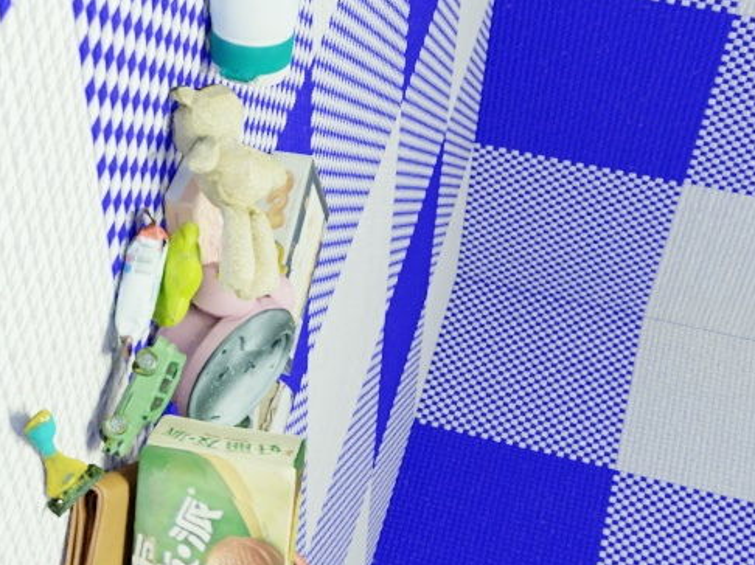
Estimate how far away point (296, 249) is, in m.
1.361
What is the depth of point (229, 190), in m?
0.957
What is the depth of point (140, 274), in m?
0.959
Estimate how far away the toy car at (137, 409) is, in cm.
99.2
